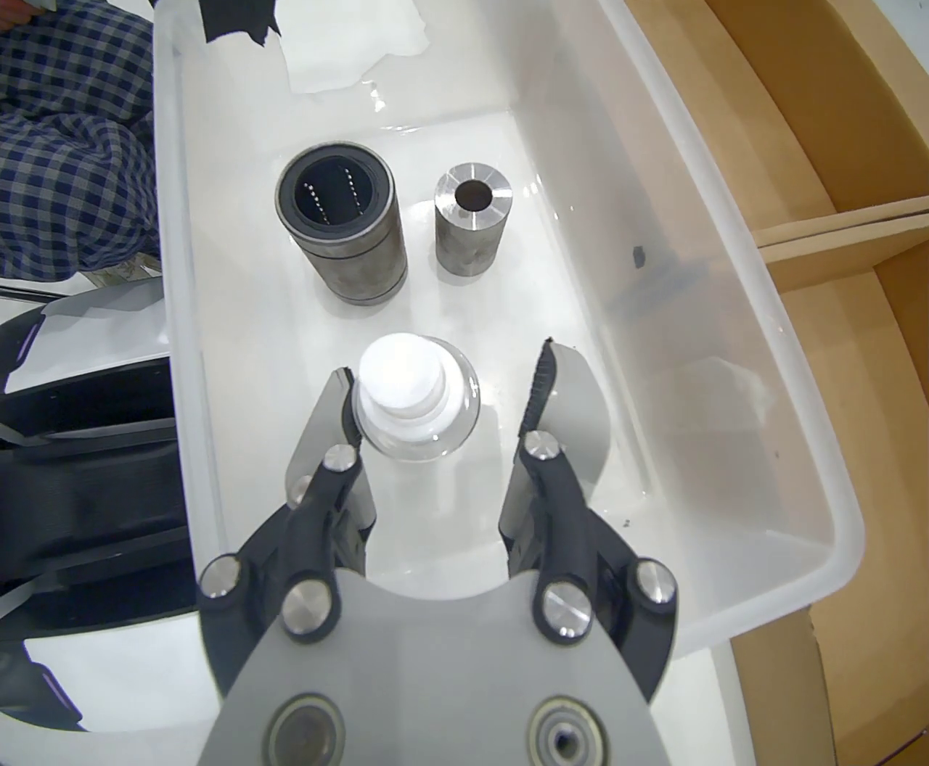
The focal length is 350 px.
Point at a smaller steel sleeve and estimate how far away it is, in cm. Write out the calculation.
Location: (471, 217)
Edge pixels: (473, 162), (473, 276)
Size in the image = 276 - 162 = 114 px
Real size ~ 5.9 cm
Distance from the camera = focal length * real size / size in the image = 350 * 5.9 / 114 = 18.1 cm
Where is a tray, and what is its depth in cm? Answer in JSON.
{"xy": [726, 305], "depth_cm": 12.0}
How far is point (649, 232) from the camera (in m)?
0.148
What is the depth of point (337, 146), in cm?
15.2
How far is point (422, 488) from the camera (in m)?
0.191
